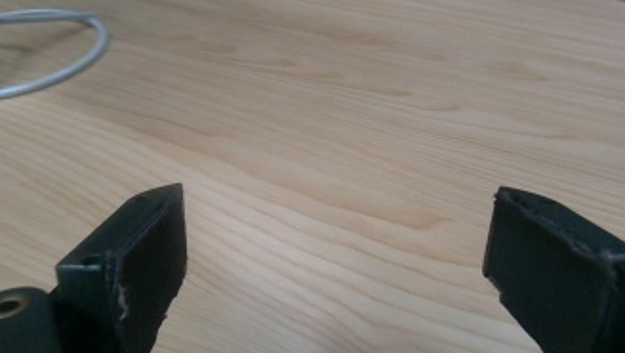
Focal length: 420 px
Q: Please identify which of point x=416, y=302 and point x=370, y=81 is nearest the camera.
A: Point x=416, y=302
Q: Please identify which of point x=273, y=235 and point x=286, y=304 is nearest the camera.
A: Point x=286, y=304
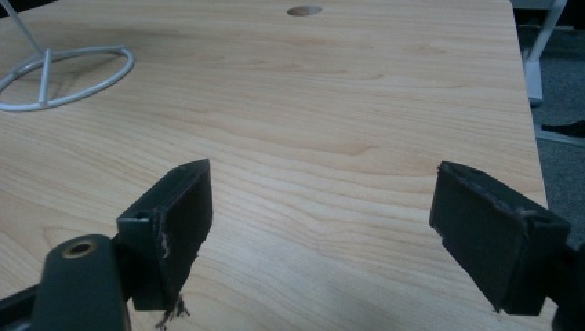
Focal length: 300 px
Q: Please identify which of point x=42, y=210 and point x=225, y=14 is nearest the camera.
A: Point x=42, y=210
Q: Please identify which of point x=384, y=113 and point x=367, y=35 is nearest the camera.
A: Point x=384, y=113
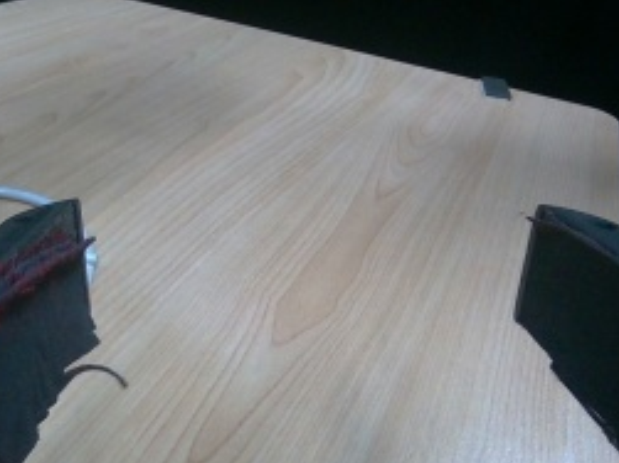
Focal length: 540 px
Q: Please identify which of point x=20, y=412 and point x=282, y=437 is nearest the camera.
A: Point x=20, y=412
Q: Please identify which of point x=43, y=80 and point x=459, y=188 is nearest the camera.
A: Point x=459, y=188
